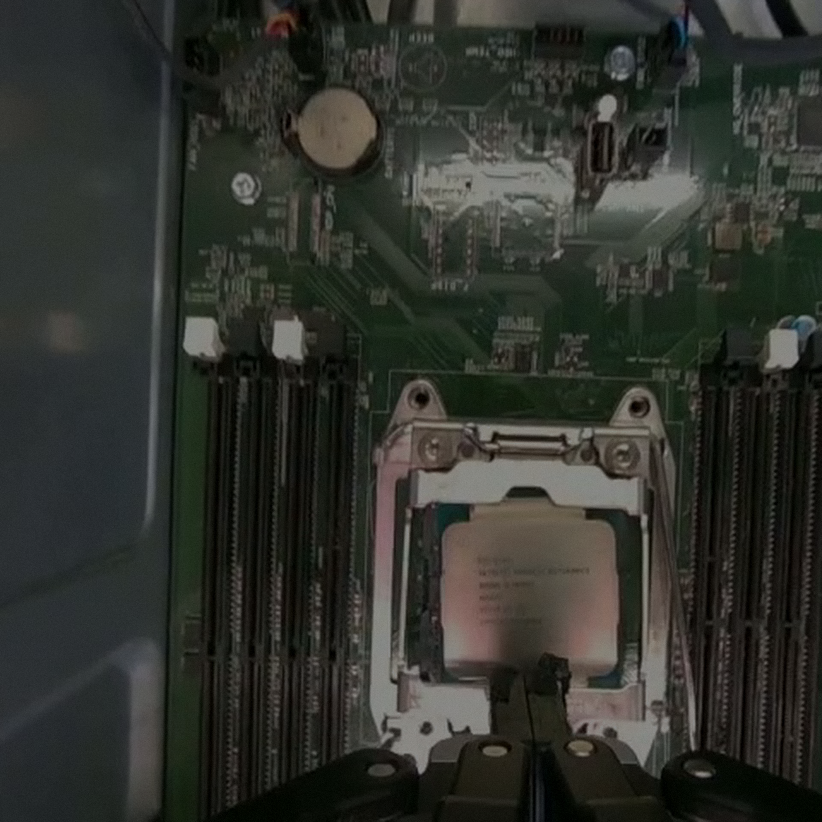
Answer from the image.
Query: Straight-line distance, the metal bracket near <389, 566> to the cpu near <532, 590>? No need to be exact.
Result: Approx. 4 centimetres
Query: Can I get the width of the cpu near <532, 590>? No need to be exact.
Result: Approx. 4 centimetres
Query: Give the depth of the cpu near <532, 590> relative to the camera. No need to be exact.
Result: Approx. 17 centimetres
